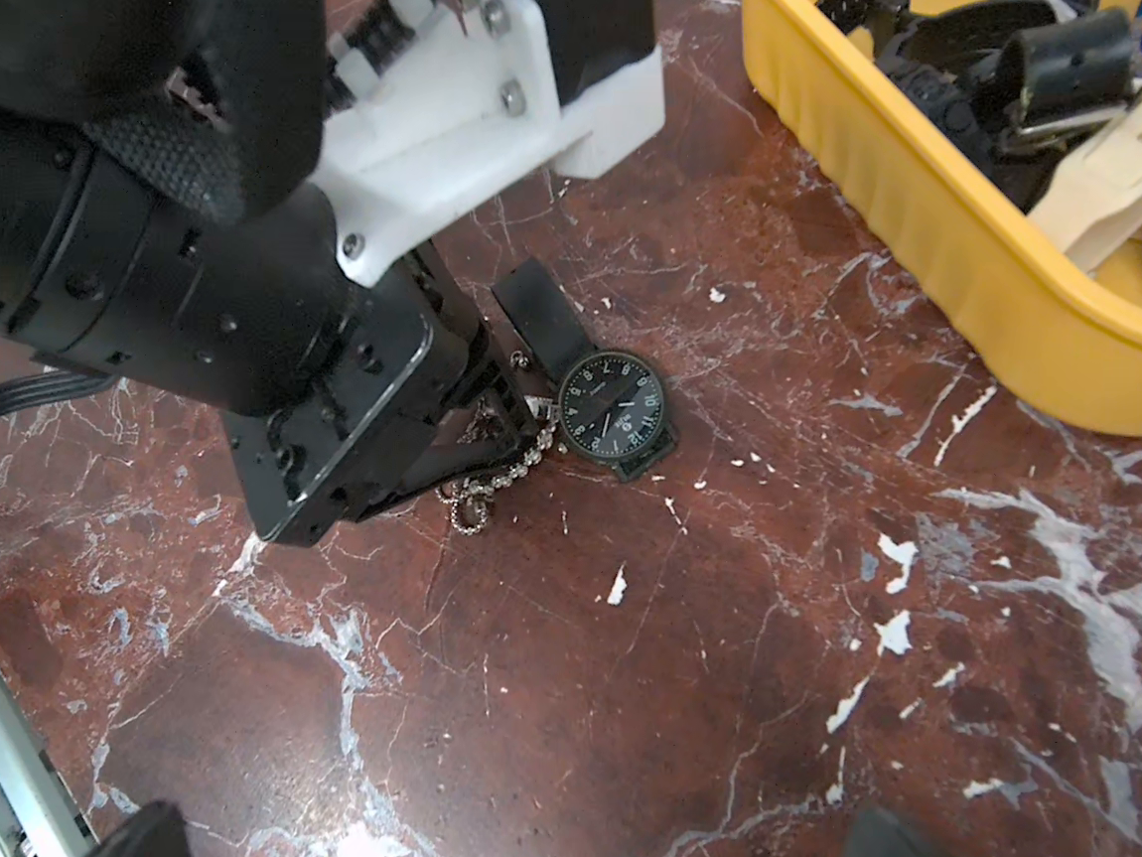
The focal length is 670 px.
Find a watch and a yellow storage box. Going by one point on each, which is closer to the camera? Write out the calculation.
Watch: pixel (609, 390), depth ~ 24.3 cm
Yellow storage box: pixel (1079, 341), depth ~ 17.2 cm
Compare the depths: 17.2 < 24.3
Closer: yellow storage box
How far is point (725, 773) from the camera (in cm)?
19.9
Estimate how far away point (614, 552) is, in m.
0.232
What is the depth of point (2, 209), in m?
0.107
